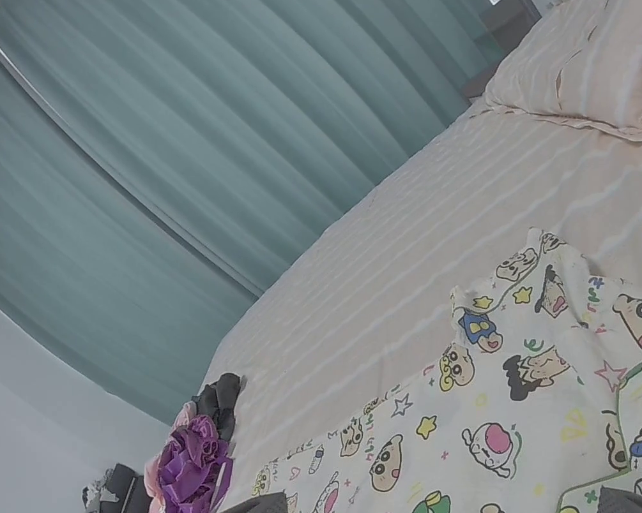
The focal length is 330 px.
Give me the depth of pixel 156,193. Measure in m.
1.70
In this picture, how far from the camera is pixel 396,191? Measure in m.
0.98
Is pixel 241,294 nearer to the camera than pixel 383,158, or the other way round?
pixel 383,158
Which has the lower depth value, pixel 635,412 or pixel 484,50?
pixel 635,412
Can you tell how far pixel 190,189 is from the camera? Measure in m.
1.67
